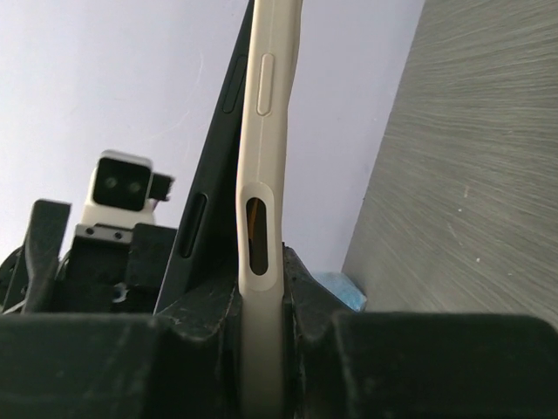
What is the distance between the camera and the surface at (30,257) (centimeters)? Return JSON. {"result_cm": 22.0}
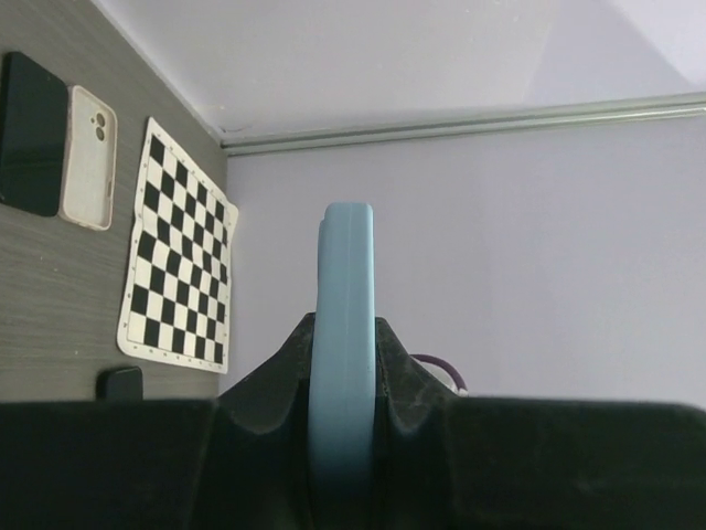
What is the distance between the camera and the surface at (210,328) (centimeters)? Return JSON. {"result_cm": 83.7}
